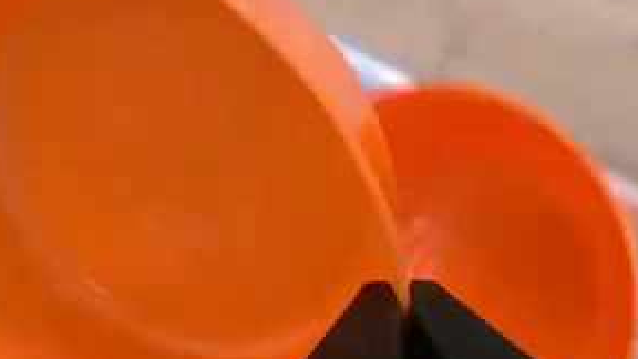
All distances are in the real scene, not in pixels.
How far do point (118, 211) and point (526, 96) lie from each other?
0.918ft

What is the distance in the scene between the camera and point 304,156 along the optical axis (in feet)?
0.467

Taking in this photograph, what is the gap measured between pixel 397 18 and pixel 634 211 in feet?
0.585

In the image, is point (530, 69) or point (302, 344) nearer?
point (302, 344)

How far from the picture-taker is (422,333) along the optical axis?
0.086 metres

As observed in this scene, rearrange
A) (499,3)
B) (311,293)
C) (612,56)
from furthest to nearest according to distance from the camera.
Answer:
(499,3) → (612,56) → (311,293)

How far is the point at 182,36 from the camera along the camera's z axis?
5.55 inches

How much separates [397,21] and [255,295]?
308 millimetres

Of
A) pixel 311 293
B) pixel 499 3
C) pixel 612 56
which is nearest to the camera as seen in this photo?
pixel 311 293

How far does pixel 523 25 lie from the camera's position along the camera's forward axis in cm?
39.5

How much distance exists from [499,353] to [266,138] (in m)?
0.079

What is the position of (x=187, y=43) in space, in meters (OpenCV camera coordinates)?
(-0.026, -0.027, 0.141)

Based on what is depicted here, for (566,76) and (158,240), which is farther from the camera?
(566,76)

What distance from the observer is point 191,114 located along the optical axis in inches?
5.92

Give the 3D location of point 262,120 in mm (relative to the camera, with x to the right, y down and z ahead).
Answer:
(-11, -12, 145)

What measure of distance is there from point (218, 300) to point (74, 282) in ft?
0.117

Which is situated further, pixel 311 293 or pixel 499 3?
pixel 499 3

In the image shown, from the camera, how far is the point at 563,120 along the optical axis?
37.7 cm

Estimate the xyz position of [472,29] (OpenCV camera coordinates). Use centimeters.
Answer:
(8.9, -8.6, 41.1)

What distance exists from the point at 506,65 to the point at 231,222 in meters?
0.279

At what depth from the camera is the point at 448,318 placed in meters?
0.089

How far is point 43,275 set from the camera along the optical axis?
0.554 ft

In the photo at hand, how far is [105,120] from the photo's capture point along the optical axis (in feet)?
0.512
